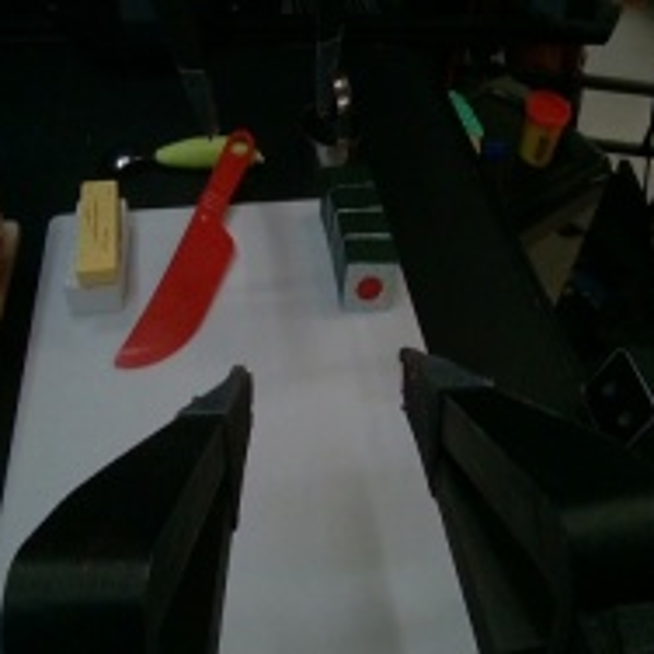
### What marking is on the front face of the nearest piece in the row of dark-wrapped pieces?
A red dot on white

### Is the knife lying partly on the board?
Yes, its blade is resting on the board.

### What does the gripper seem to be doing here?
It seems to be handling toy food and a toy knife on a white board.

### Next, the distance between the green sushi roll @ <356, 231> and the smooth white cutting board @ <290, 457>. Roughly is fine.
13 cm

